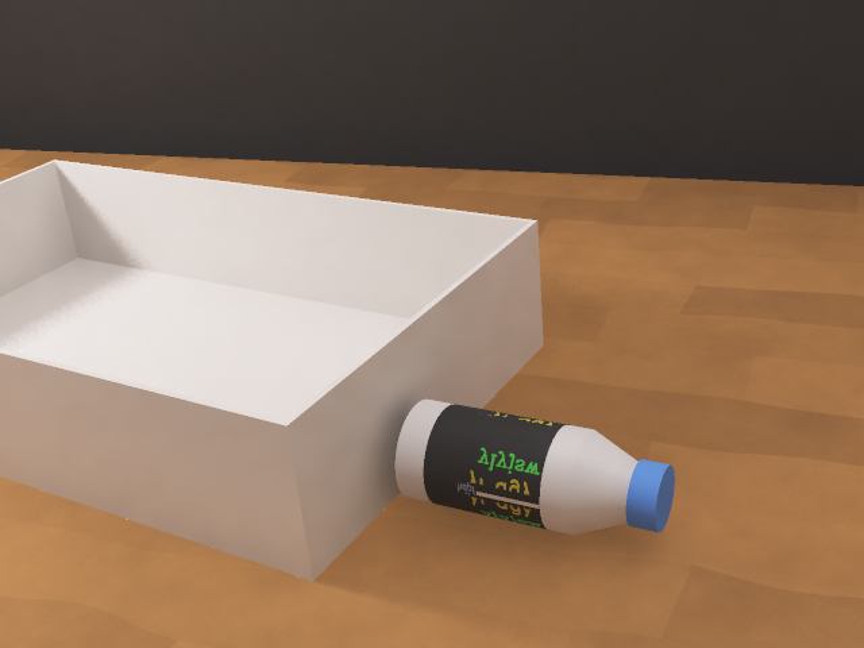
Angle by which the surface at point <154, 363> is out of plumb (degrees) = 90
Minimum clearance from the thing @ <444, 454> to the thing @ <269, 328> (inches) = 0.3
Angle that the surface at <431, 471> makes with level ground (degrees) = 76
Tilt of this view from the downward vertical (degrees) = 64
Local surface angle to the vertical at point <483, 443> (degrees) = 56
